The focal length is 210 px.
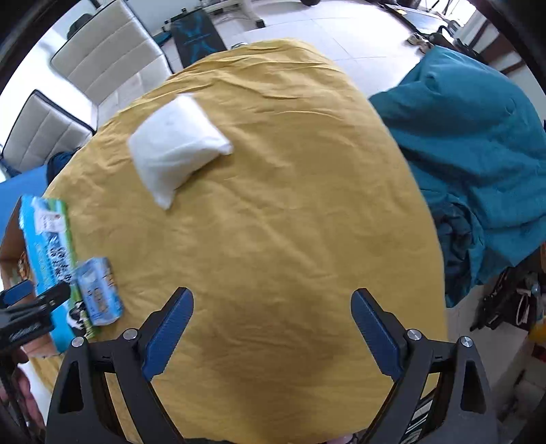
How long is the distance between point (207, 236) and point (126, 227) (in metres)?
0.13

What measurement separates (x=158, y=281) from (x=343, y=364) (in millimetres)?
257

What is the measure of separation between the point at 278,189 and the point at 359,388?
292mm

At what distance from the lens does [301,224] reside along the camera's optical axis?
0.22m

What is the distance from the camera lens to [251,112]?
8.61 inches

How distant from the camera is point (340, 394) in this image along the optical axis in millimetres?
219

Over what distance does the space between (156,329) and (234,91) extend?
0.27m

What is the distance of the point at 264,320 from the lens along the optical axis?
222 mm

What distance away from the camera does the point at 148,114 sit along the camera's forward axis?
23.5 cm

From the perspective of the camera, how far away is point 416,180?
325mm

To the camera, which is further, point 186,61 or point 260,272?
point 186,61

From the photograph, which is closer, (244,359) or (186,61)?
(244,359)

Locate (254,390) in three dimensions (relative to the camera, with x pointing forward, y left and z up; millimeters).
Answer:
(229, 23, -218)

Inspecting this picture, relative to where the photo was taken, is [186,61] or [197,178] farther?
[186,61]

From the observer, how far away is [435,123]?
243 mm

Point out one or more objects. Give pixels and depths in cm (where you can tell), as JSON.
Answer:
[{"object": "white plastic-wrapped soft pack", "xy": [174, 147], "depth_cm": 19.5}, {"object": "teal blanket", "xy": [478, 164]}, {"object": "yellow cloth", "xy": [273, 222], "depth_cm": 22.3}]

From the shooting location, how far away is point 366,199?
0.692 ft

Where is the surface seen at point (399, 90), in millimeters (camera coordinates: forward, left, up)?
(253, -222, 247)
